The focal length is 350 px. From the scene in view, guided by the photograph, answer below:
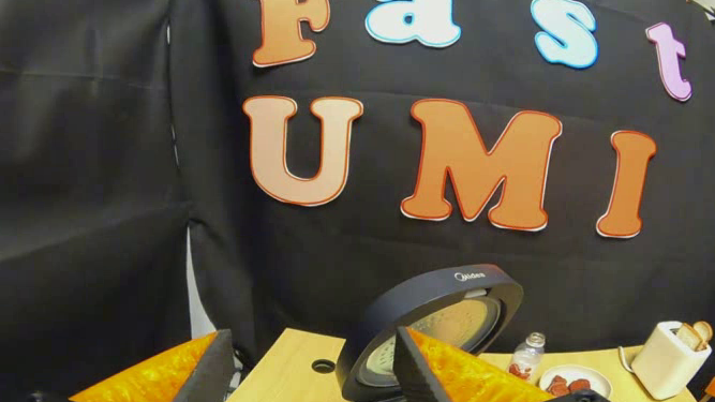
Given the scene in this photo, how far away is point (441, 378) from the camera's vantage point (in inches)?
4.18

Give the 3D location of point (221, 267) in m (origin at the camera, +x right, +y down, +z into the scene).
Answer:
(-0.421, 0.240, 0.992)

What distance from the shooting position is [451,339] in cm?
39.2

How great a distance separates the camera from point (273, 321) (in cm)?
103.9

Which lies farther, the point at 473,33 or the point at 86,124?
the point at 473,33

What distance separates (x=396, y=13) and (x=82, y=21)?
2.514 ft

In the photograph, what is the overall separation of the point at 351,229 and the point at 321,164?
0.654 ft

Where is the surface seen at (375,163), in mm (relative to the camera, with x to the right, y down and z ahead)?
(44, -99, 793)

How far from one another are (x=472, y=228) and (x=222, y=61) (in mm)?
842

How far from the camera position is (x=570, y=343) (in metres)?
0.763

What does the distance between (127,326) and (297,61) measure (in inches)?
35.17

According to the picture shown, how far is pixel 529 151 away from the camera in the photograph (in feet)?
2.341

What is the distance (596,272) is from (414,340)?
86.1cm

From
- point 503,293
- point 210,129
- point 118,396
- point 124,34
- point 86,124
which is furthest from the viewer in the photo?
point 210,129

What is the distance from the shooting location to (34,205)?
44.1cm

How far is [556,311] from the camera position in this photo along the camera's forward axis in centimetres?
76.2

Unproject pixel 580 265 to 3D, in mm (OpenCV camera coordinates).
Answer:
(581, 183, 734)

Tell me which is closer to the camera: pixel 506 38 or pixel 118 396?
pixel 118 396

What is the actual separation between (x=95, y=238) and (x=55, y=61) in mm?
470

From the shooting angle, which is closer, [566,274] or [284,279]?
[566,274]

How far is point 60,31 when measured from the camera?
0.447 meters

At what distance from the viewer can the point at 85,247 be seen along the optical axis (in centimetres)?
56.5

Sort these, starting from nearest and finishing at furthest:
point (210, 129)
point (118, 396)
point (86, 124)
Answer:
point (118, 396) < point (86, 124) < point (210, 129)
